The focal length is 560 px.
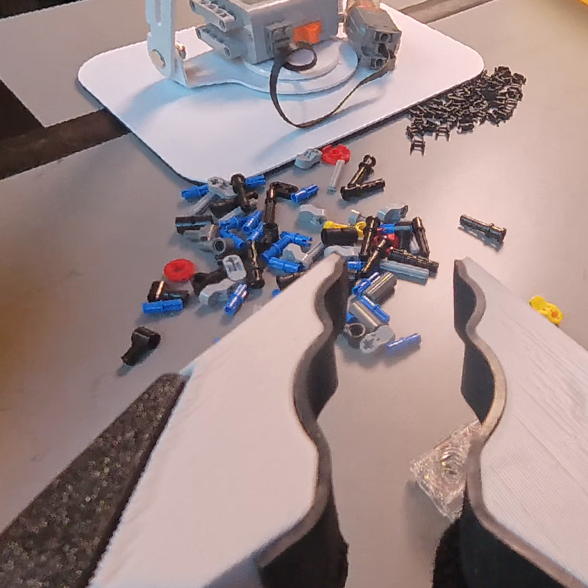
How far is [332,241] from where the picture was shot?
0.264m

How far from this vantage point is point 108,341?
9.68 inches

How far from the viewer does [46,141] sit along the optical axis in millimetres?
346

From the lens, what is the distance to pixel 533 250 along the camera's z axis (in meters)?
0.257

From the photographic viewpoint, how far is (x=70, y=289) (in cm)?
26.8

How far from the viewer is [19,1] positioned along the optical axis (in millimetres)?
2130

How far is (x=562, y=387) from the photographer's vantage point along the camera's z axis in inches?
3.34
